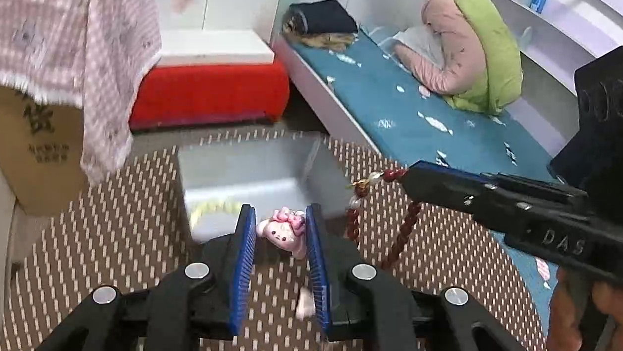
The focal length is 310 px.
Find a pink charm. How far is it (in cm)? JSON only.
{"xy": [285, 228], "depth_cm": 12.4}
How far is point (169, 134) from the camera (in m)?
1.37
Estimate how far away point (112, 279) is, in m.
0.21
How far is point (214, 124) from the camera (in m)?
1.50
